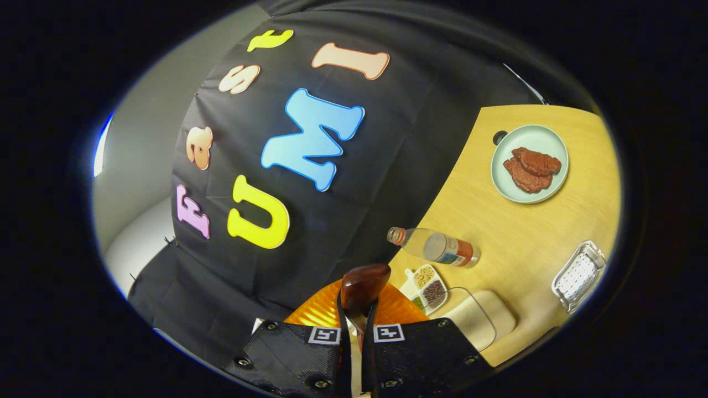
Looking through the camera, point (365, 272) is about 9.1 cm away.
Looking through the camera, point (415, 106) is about 51.8 cm away.
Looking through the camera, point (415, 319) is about 7.6 cm away.
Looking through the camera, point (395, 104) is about 52.2 cm away.
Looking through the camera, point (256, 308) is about 68.7 cm away.
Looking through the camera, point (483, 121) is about 40.9 cm away.
